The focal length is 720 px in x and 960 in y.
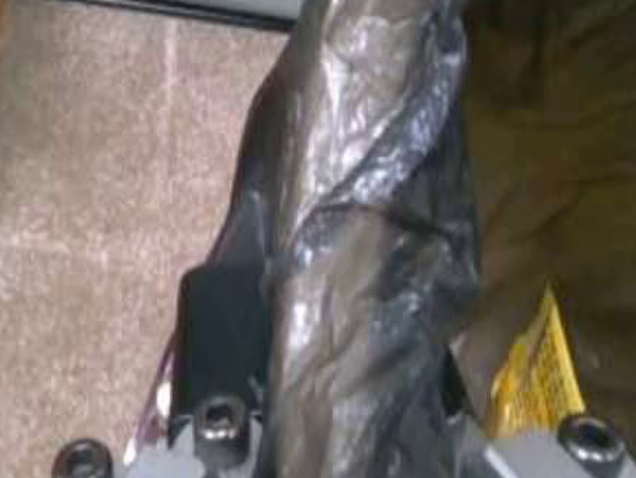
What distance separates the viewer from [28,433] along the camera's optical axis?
0.50 metres

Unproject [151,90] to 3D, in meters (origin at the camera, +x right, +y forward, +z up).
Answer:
(-0.167, 0.712, 0.112)

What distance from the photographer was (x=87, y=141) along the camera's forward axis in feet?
2.16

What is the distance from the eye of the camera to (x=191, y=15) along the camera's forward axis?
0.78 metres

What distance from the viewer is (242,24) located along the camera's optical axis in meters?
0.79

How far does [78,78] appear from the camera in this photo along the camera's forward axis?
0.69 meters

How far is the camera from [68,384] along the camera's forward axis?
52.9 cm

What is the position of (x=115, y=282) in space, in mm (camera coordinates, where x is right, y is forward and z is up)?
(-168, 586, -27)

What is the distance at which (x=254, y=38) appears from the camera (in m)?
0.79

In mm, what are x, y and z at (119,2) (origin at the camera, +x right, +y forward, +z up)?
(-215, 763, 193)

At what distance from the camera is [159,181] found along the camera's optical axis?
2.138 ft

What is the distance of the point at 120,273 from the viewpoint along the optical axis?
0.59 m

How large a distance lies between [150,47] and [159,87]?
0.05 meters
